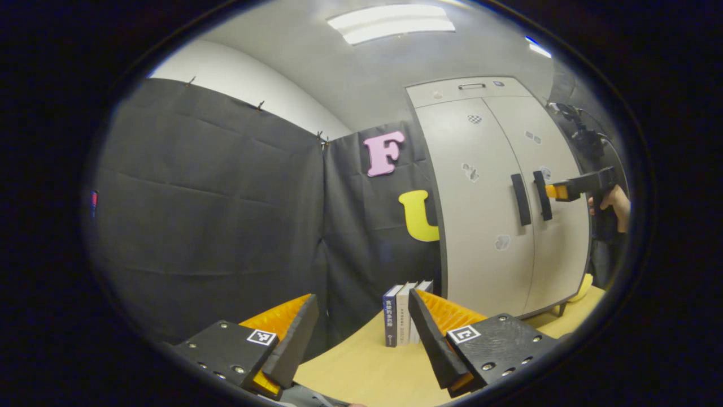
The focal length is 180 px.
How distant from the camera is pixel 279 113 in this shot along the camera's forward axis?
142.7 cm

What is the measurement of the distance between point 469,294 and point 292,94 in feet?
8.120

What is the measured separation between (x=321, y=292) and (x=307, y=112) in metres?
2.145

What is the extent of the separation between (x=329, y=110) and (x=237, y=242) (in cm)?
259.7

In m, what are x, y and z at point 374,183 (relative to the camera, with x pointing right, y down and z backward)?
(0.103, -0.172, -1.229)

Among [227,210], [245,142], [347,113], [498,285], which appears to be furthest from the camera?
[347,113]

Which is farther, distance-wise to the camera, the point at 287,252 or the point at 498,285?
the point at 287,252

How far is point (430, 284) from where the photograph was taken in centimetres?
65.3

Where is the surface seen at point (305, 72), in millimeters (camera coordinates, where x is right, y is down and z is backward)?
(-657, -1864, -1569)

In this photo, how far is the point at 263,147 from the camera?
0.916 meters

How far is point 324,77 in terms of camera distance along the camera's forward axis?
173.0 centimetres

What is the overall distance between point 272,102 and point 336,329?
236.0 centimetres

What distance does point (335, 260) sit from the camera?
1200mm

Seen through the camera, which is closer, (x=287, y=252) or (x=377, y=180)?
(x=287, y=252)

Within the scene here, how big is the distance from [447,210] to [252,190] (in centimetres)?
87.8

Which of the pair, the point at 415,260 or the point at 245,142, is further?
the point at 415,260

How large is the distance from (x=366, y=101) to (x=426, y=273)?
2.643 metres

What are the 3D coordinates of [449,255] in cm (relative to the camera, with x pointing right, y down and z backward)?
(26.4, 16.7, -46.3)

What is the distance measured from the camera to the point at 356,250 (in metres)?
1.179

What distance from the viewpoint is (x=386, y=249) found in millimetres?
1112

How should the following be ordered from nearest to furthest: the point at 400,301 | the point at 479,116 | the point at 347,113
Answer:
the point at 479,116
the point at 400,301
the point at 347,113

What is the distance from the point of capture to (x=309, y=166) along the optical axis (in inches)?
50.45

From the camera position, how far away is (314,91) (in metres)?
2.005
